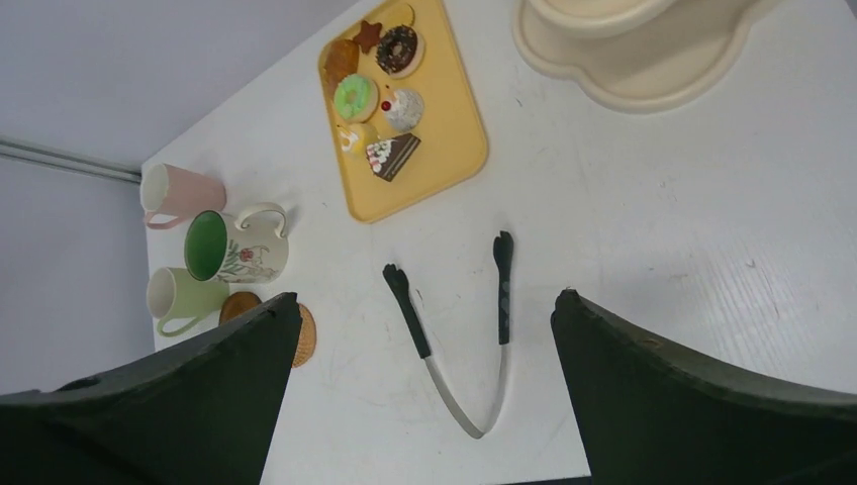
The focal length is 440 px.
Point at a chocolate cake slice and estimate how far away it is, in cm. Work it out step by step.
Pixel: (388, 154)
Edges: (372, 172), (401, 134)
Size in the image = √((401 − 372)² + (172 − 134)²) = 48 px
True size ≈ 6.1 cm
Distance = focal length × true size / size in the image = 440 × 6.1 / 48 = 55.9 cm
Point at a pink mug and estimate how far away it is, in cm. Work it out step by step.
Pixel: (180, 192)
Edges: (183, 169), (183, 220)
Size in the image = 220 − 169 = 51 px
True size ≈ 8.6 cm
Distance = focal length × true size / size in the image = 440 × 8.6 / 51 = 74.2 cm
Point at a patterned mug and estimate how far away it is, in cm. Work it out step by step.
Pixel: (236, 247)
Edges: (185, 243), (287, 243)
Size in the image = 287 − 185 = 102 px
True size ≈ 14.5 cm
Distance = focal length × true size / size in the image = 440 × 14.5 / 102 = 62.5 cm
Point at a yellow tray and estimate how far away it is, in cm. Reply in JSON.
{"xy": [448, 159], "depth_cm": 55.9}
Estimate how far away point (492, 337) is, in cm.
50.6
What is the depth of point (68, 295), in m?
0.788
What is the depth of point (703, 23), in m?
0.423
